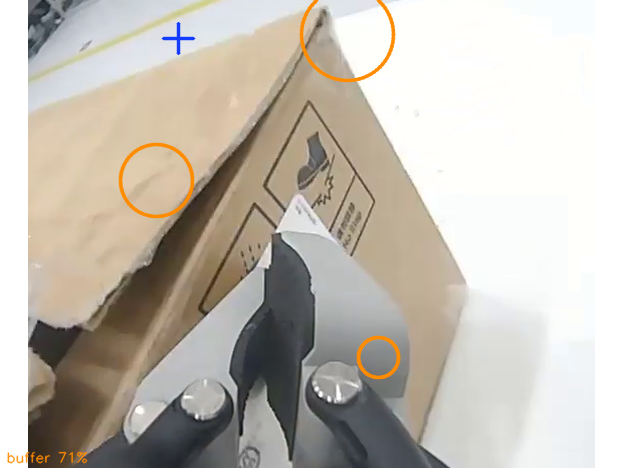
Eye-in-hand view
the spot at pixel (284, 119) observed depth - 14.6 centimetres.
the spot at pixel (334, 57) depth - 16.4 centimetres.
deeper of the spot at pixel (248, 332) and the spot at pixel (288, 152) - The spot at pixel (288, 152).
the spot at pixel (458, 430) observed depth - 21.3 centimetres.
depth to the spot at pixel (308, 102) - 15.5 centimetres.
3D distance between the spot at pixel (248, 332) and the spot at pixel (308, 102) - 8.2 centimetres.
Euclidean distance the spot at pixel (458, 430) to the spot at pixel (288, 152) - 14.9 centimetres.
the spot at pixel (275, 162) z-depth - 14.4 centimetres.
